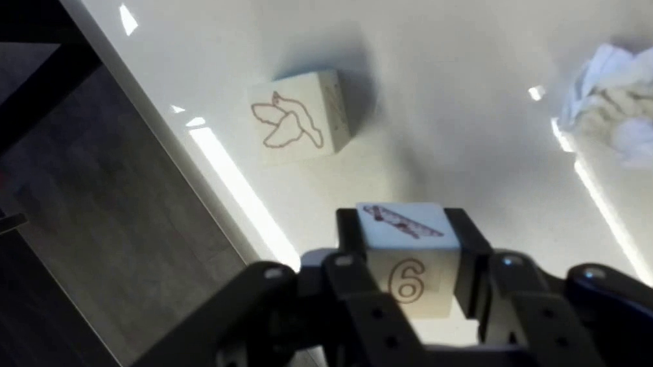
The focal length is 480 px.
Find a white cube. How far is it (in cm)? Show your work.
Pixel: (296, 116)
Edges: (289, 77), (306, 158)
Span in the image = √((306 - 289)² + (158 - 77)²) = 83 px
Actual span ≈ 2.9 cm
Depth = focal length × actual span / span in the image = 480 × 2.9 / 83 = 16.8 cm
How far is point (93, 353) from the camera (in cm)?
144.1
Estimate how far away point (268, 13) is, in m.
0.19
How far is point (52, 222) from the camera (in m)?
1.41
